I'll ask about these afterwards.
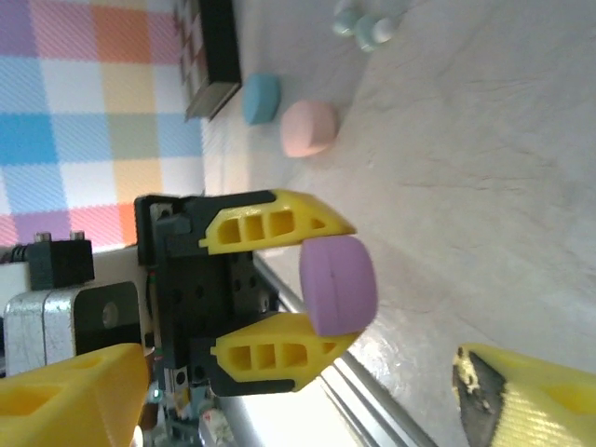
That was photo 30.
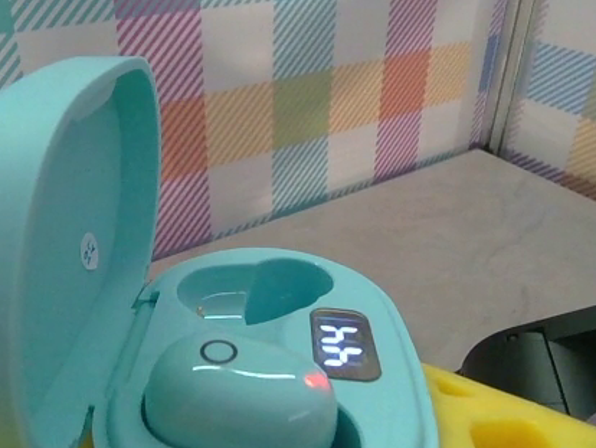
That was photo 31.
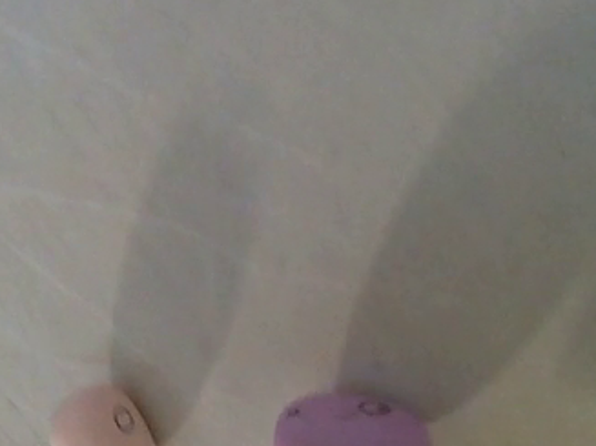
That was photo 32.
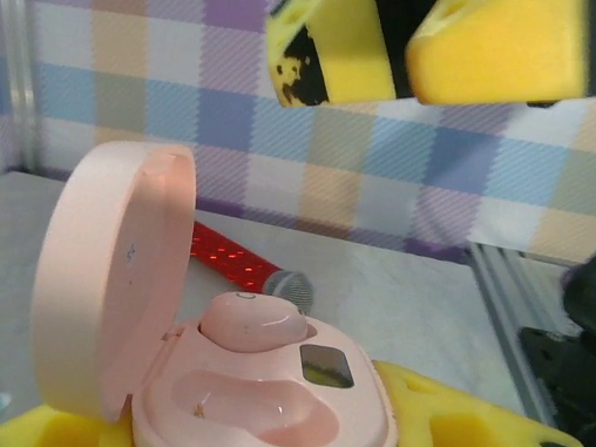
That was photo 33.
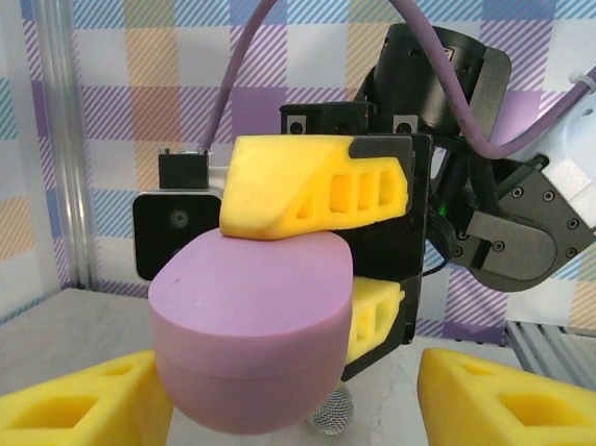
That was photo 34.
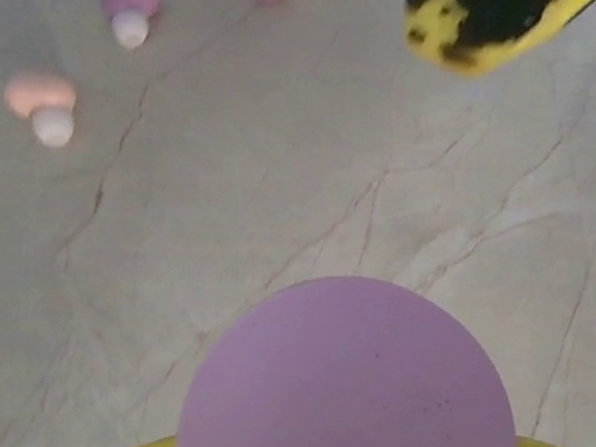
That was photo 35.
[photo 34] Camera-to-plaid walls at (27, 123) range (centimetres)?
63.1 cm
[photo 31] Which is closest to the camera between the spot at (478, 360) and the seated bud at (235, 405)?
the seated bud at (235, 405)
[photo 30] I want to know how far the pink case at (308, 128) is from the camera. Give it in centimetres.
27.7 cm
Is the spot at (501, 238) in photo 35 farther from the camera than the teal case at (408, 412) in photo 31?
yes
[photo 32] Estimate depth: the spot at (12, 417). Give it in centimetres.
14.3 cm
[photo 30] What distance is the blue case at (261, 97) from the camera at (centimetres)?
36.0 cm
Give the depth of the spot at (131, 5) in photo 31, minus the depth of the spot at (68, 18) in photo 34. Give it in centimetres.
-15.3 cm
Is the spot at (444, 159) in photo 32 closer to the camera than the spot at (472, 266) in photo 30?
yes
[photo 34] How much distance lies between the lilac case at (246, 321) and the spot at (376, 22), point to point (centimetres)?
59.0 cm
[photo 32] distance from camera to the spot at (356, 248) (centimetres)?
9.5 cm
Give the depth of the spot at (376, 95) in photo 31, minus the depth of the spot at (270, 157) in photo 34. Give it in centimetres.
64.3 cm
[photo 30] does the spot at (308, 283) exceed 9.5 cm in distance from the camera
yes
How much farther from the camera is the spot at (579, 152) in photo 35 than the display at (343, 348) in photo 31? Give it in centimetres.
13.1 cm
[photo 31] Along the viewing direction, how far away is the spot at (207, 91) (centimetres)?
58.3 cm
